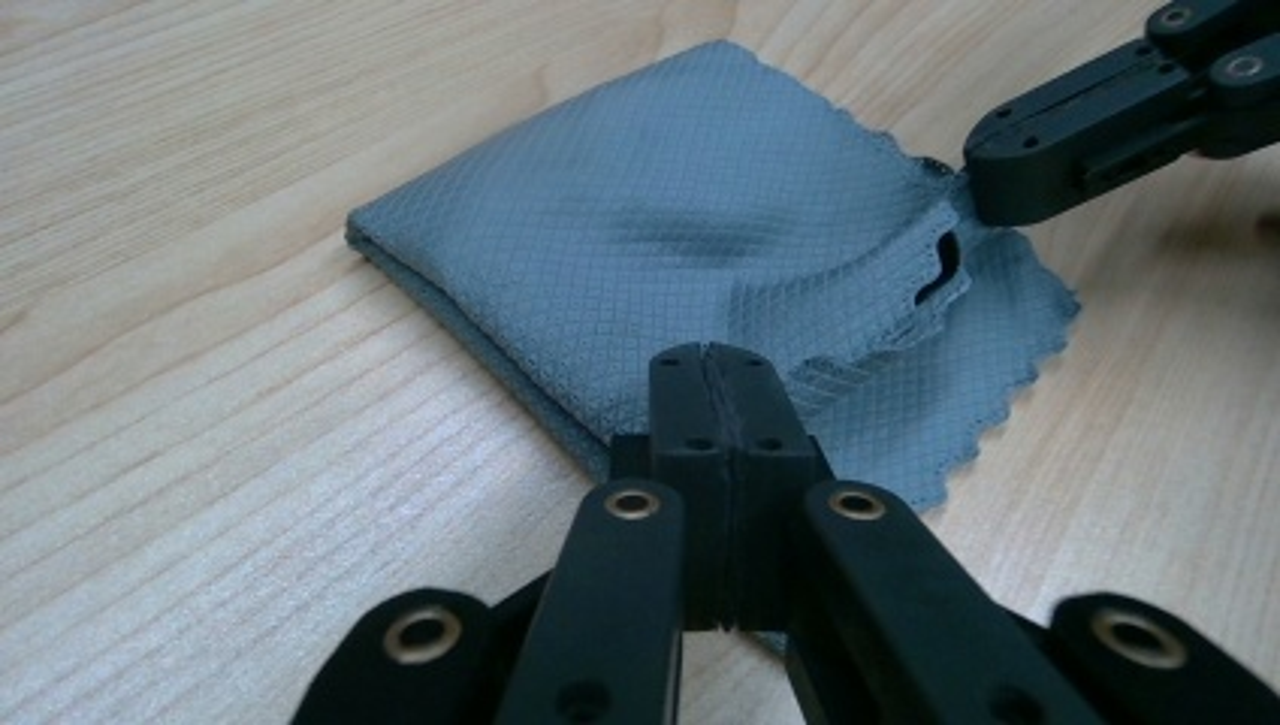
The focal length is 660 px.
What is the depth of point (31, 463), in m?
0.110
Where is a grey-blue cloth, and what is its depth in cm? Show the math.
Pixel: (689, 209)
Edge pixels: (551, 110), (943, 482)
Apparent size = √((943 − 551)² + (482 − 110)²) = 540 px
True size ≈ 11.6 cm
Distance = focal length × true size / apparent size = 660 × 11.6 / 540 = 14.2 cm
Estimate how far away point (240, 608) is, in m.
0.103
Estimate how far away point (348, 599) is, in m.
0.106
